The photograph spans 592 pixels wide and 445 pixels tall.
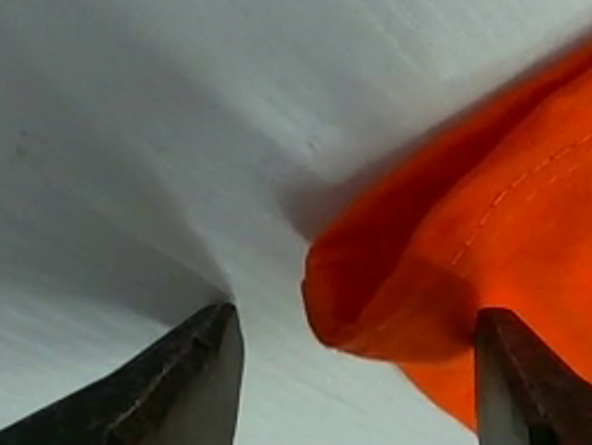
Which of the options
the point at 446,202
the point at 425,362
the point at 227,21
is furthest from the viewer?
the point at 425,362

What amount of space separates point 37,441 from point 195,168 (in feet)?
0.16

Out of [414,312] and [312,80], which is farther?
[414,312]

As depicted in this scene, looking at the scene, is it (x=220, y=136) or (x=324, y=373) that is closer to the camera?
(x=220, y=136)

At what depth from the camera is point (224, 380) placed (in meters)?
0.14

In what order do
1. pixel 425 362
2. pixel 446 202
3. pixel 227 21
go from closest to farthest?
1. pixel 227 21
2. pixel 446 202
3. pixel 425 362

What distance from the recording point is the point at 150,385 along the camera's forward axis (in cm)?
10.7

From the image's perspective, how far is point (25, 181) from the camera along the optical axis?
124 mm

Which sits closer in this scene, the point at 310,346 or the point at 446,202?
the point at 446,202

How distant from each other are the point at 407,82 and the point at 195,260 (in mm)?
44

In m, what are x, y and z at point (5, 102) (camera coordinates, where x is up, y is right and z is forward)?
(0.015, -0.036, 0.114)

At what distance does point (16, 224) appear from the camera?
129 mm

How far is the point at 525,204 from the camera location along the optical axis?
0.14m

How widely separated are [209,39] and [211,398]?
0.05m

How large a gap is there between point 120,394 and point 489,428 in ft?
0.18

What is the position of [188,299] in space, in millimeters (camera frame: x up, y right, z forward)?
(-12, -17, 146)

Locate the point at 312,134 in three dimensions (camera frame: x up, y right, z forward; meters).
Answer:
(0.012, 0.003, 0.125)

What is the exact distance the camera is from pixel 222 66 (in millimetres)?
115

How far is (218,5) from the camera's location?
0.11m

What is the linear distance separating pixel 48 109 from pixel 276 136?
1.18 inches

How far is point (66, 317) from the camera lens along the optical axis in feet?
0.48

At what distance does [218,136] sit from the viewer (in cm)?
12.3
